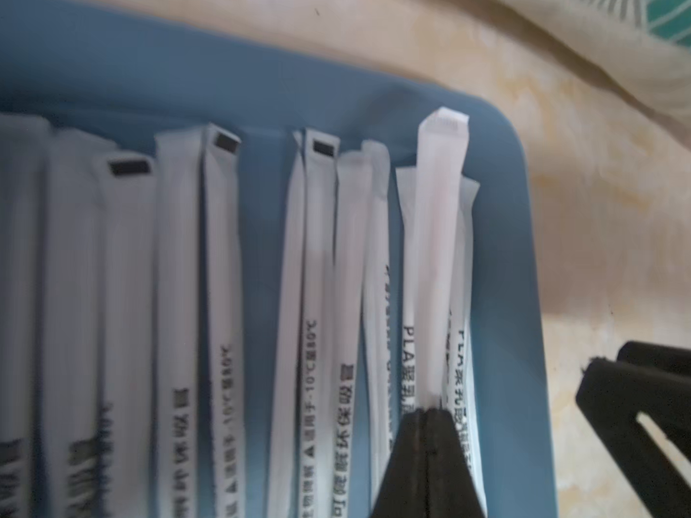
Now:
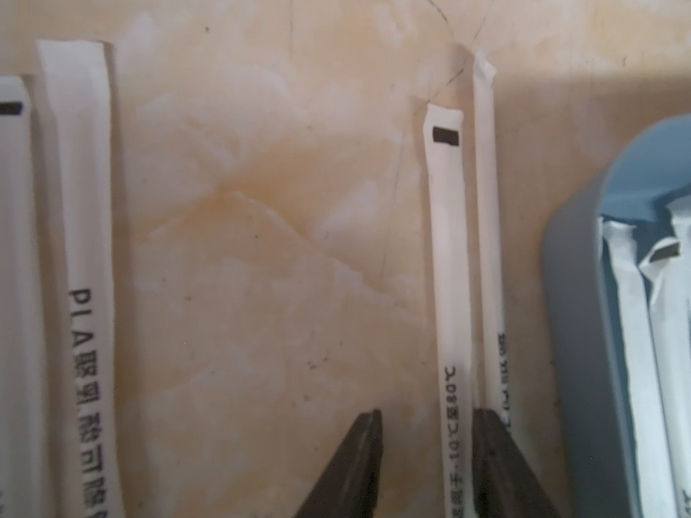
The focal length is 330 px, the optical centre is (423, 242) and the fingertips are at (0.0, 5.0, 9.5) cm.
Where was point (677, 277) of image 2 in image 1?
[143, 195]
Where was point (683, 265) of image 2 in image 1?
[155, 186]
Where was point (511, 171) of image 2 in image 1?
out of view
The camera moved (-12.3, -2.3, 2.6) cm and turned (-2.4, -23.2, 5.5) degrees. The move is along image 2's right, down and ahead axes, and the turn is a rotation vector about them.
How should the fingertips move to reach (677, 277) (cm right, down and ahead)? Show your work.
In image 1: (143, 195)
Lens distortion: small
Without the rotation = (143, 195) rotated by (2.4, 23.2, -5.5) degrees = (318, 208)
Parallax in x = 318 − 677 = -359 px
Pixels from centre = 318 − 423 = -105 px
Depth = (focal length × move right − pixels from centre × move ahead) ÷ parallax = (330 × (-12.3) − (-105) × 2.6) ÷ (-359) = (-4059 − (-273)) ÷ (-359) = -3786 ÷ (-359) = 10.5 cm
Right of the camera = (x − centre x) × depth ÷ focal length = (677 − 423) × 10.5 ÷ 330 = 8.1 cm
Down from the camera = (y − centre y) × depth ÷ focal length = (277 − 242) × 10.5 ÷ 330 = 1.1 cm
From the fingertips = (right, down, depth) − fingertips = (8.1, 1.1, 10.5) − (0.0, 5.0, 9.5) = (8.1, -3.9, 1.0) cm
Between the fingers? no
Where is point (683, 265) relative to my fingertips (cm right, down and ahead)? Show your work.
In image 1: (155, 186)
Lens distortion: small
Without the rotation = (155, 186) rotated by (2.4, 23.2, -5.5) degrees = (324, 199)
Parallax in x = 324 − 683 = -359 px
Pixels from centre = 324 − 423 = -99 px
Depth = (focal length × move right − pixels from centre × move ahead) ÷ parallax = (330 × (-12.3) − (-99) × 2.6) ÷ (-359) = (-4059 − (-257.4)) ÷ (-359) = -3801.6 ÷ (-359) = 10.6 cm
Right of the camera = (x − centre x) × depth ÷ focal length = (683 − 423) × 10.6 ÷ 330 = 8.4 cm
Down from the camera = (y − centre y) × depth ÷ focal length = (265 − 242) × 10.6 ÷ 330 = 0.7 cm
From the fingertips = (right, down, depth) − fingertips = (8.4, 0.7, 10.6) − (0.0, 5.0, 9.5) = (8.4, -4.3, 1.1) cm
Between the fingers? no
